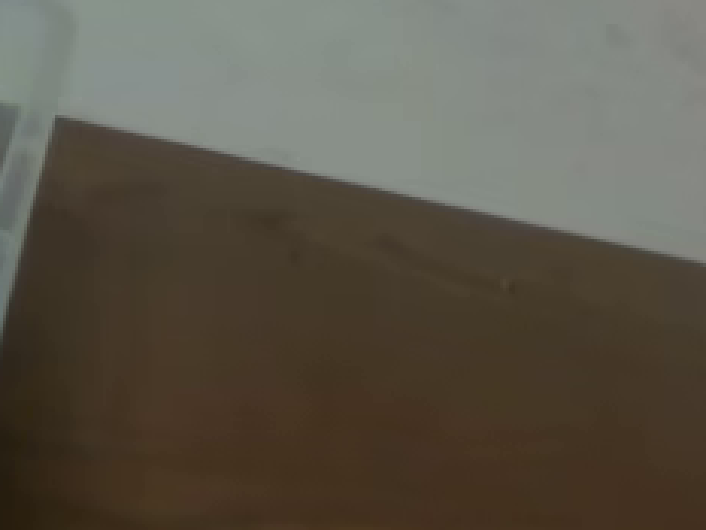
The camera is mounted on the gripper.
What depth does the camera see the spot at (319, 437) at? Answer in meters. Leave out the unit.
0.402
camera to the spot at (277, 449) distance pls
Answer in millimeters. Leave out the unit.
387
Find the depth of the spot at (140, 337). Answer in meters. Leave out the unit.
0.420
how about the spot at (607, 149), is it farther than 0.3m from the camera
Yes
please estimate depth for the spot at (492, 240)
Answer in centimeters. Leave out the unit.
63.4
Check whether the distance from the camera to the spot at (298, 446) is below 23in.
Yes
